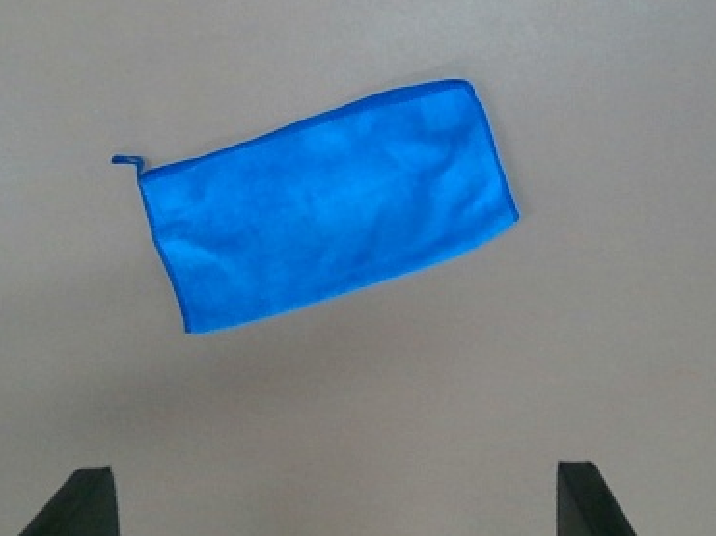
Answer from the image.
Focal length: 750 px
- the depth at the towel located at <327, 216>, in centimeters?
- 62.9 cm
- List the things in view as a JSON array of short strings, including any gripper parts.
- ["blue cloth", "grey surface", "left gripper finger", "right gripper finger"]
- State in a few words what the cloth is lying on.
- A plain grey surface
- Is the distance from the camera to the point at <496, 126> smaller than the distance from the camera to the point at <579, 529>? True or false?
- False
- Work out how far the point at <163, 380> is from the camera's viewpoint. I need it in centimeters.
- 66.7 cm
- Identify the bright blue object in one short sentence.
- It is a cloth, apparently folded, with a small loop at one corner.
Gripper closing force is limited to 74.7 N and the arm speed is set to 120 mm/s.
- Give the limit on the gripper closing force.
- 74.7 N
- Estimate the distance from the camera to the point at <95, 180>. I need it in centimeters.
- 63.4 cm
